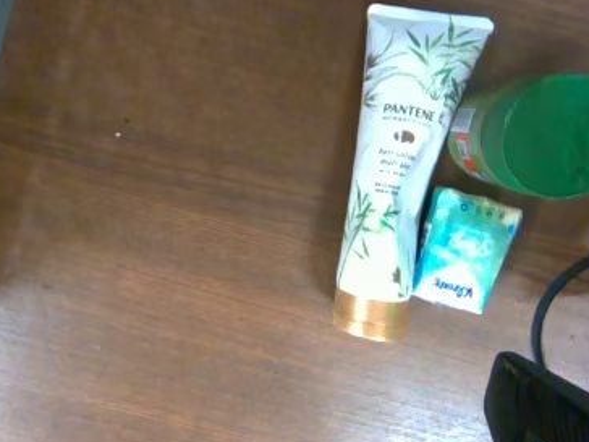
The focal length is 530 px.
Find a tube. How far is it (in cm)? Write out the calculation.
Location: (426, 44)
Endpoints: (389, 340), (431, 12)
Size in pixels = sqrt((431 - 389)^2 + (340 - 12)^2) = 331 px
Actual size: about 21.0 cm
Depth = focal length * actual size / size in pixels = 530 * 21.0 / 331 = 33.6 cm
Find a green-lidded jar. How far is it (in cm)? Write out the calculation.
Location: (541, 131)
Endpoints: (538, 80), (538, 195)
Size in pixels = 195 - 80 = 115 px
Actual size: about 6.0 cm
Depth = focal length * actual size / size in pixels = 530 * 6.0 / 115 = 27.7 cm
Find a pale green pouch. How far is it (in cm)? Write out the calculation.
Location: (473, 224)
Endpoints: (450, 307), (479, 198)
Size in pixels = sqrt((479 - 450)^2 + (307 - 198)^2) = 113 px
Actual size: about 7.5 cm
Depth = focal length * actual size / size in pixels = 530 * 7.5 / 113 = 35.2 cm
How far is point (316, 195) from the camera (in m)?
0.368
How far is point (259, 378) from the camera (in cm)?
39.1
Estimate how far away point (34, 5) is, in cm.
35.7
